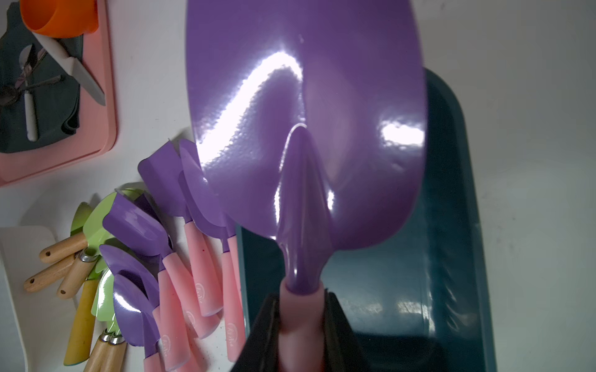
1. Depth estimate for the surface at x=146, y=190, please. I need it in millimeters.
300 mm
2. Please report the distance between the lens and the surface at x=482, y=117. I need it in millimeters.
175 mm
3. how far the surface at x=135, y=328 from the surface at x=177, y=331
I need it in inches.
3.5 in
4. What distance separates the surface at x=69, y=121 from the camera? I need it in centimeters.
33.6 cm
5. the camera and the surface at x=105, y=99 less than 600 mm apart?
yes
